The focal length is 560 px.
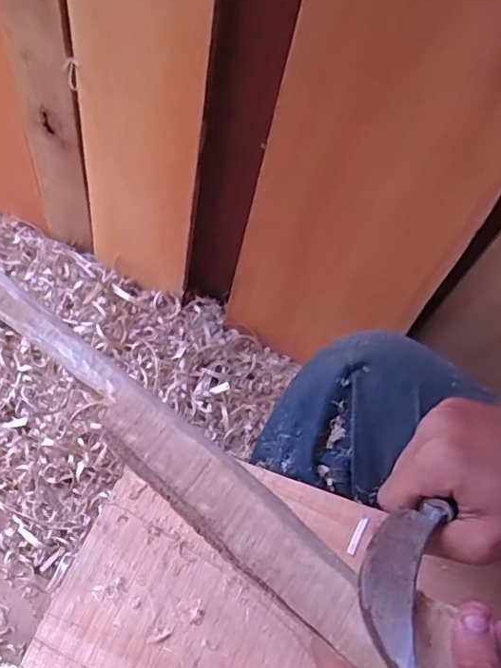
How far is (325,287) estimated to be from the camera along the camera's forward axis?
54.0 centimetres

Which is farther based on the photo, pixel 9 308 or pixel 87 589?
pixel 87 589

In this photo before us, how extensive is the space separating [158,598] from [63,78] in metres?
0.42

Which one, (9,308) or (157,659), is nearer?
(9,308)

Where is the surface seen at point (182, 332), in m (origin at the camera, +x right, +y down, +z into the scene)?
(-0.081, 0.007, 0.628)

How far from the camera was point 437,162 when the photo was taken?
0.42 meters

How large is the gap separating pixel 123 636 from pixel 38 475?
0.24 m

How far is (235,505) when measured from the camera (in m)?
0.24

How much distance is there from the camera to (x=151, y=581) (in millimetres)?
346

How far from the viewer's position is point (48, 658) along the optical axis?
0.32 m

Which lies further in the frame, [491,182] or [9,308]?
[491,182]

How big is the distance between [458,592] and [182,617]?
175mm

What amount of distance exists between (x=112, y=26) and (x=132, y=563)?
385 millimetres

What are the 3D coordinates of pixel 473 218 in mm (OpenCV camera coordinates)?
(150, -70, 441)

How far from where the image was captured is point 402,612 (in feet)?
0.71

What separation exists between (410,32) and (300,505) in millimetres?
284

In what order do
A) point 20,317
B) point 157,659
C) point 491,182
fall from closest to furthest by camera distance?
point 20,317
point 157,659
point 491,182

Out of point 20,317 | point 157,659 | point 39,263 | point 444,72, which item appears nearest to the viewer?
point 20,317

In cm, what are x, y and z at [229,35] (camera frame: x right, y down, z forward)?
(-2.1, -19.9, 45.4)

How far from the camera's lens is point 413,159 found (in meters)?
0.43

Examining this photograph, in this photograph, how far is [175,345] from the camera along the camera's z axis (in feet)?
2.03

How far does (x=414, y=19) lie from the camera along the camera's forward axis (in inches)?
14.35

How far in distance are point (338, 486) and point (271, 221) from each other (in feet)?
0.77
